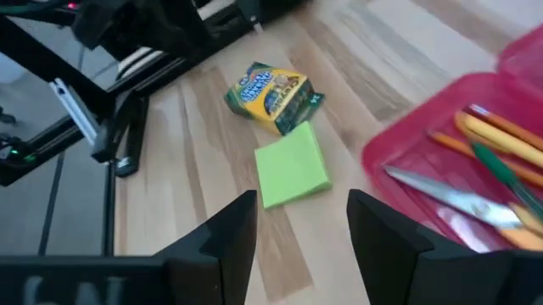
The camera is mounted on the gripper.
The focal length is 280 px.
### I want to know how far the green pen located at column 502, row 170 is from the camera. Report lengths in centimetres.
22.2 cm from the camera.

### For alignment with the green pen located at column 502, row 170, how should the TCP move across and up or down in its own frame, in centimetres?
Go 17.6 cm to the right and 3.6 cm down.

